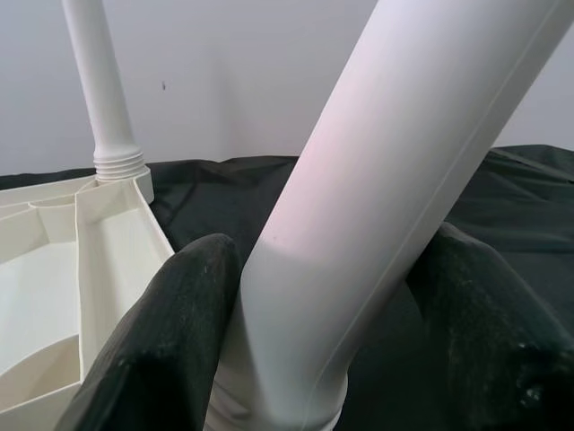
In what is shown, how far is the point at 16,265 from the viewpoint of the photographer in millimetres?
296

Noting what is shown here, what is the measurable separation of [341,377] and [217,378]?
0.096 feet

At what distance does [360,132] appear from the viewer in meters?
0.068

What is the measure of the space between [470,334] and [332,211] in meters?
0.032

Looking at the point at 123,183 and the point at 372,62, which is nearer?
the point at 372,62

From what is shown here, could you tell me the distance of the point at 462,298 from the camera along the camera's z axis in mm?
65

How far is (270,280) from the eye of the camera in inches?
3.05

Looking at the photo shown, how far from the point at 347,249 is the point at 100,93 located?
329 mm

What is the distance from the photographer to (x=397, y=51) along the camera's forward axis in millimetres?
65

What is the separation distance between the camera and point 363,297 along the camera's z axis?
7.5 centimetres

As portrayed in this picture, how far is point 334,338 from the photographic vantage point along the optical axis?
78 millimetres

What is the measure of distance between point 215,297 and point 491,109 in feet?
0.208

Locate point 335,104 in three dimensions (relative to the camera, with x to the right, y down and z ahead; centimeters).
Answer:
(0.9, -2.1, 7.2)

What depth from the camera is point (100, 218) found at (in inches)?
12.79

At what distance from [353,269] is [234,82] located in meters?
0.478

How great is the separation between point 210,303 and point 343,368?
3.7cm

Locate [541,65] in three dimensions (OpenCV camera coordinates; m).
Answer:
(0.046, -0.026, 0.065)

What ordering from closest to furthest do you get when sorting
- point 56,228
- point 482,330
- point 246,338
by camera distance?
point 482,330
point 246,338
point 56,228

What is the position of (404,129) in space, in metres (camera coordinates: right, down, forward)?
(0.021, -0.015, 0.066)

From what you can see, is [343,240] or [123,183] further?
[123,183]

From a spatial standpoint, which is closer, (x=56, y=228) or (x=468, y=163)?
(x=468, y=163)

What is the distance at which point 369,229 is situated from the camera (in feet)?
0.227

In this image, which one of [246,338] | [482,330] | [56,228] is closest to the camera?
[482,330]
